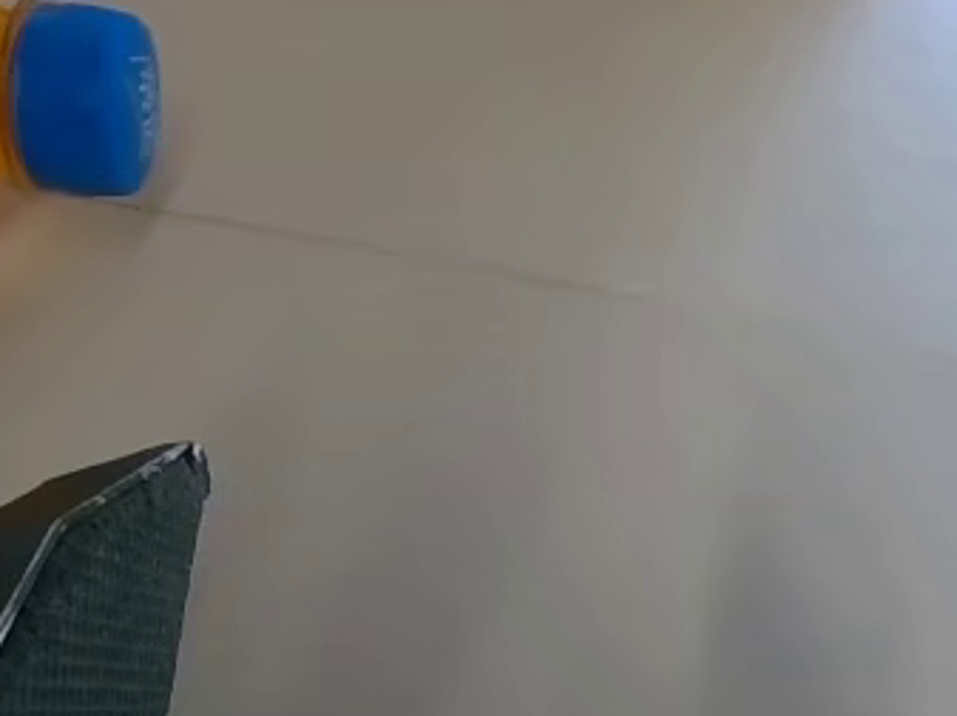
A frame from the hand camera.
Query: Could you tell me the width of the blue cap (millimeters)?
Result: 23 mm
Query: If I'm looking through this camera, how far away is the blue cap (millimeters)?
Result: 178 mm
